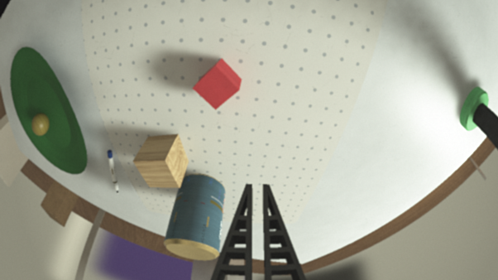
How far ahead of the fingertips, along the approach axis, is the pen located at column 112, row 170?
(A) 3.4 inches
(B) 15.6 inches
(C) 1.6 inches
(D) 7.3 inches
(A) 3.4 inches
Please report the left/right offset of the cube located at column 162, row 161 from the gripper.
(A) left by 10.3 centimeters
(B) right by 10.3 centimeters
(A) left by 10.3 centimeters
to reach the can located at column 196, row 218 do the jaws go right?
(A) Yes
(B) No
(B) No
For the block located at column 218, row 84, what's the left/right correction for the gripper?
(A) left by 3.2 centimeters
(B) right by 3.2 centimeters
(A) left by 3.2 centimeters
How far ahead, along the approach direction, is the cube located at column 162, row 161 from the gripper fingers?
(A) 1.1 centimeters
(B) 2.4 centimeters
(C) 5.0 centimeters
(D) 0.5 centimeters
(C) 5.0 centimeters
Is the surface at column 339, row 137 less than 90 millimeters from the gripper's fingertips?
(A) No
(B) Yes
(A) No
